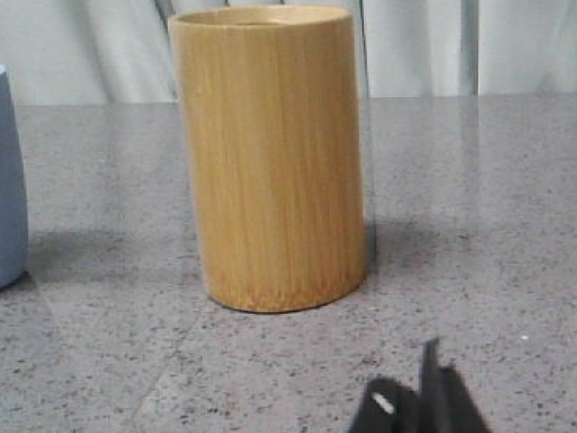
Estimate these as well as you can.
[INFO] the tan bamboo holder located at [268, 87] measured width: 76 mm
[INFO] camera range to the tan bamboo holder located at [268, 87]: 320 mm
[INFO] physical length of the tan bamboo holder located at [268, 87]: 150 mm
